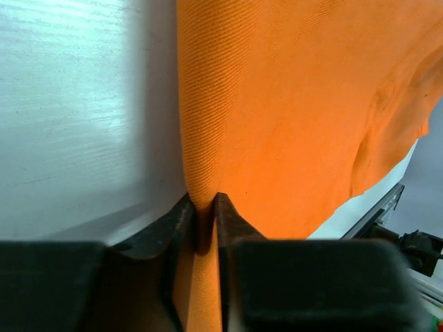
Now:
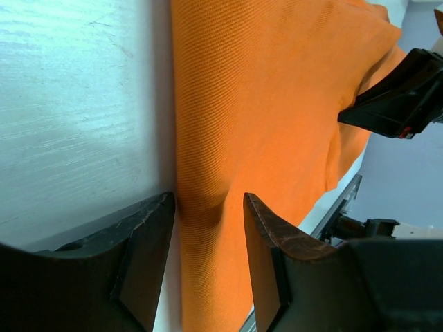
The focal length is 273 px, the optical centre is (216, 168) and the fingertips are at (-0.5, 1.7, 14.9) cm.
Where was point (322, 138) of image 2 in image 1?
[348, 137]
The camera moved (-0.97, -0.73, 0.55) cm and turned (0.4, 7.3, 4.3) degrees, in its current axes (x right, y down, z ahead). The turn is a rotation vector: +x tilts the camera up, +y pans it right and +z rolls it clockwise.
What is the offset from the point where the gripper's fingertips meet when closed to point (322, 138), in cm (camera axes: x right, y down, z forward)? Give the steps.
Match in image 1: (348, 137)
Lens distortion: too large to triangulate
Estimated depth ≈ 31.4 cm
Right of the camera = (x - centre x) · depth / focal length = (322 - 216) · 31.4 / 273 = 12.2 cm
Down from the camera = (y - centre y) · depth / focal length = (138 - 168) · 31.4 / 273 = -3.5 cm
From the fingertips = (right, down, depth) - fingertips = (12.2, -3.5, 31.4) - (-0.5, 1.7, 14.9) = (12.7, -5.2, 16.5) cm
Between the fingers? no
